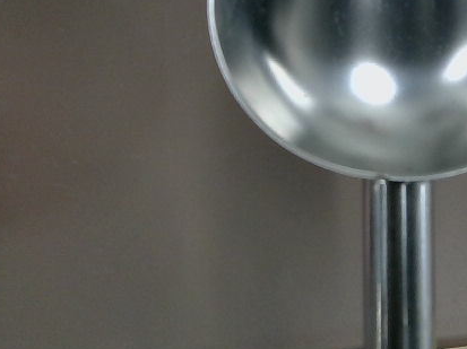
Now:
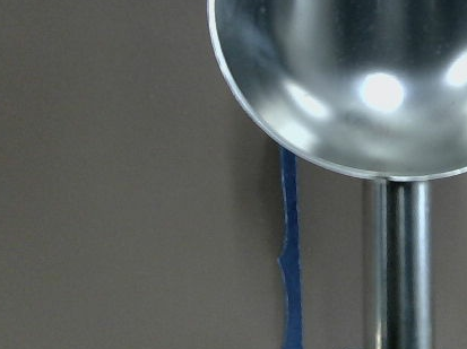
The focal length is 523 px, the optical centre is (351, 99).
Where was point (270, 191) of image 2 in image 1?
hidden
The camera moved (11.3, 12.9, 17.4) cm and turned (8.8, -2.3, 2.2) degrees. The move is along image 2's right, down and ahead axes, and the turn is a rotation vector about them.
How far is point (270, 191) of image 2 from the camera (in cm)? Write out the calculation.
In image 1: hidden, so can't triangulate
Depth by eye ~ 22.8 cm
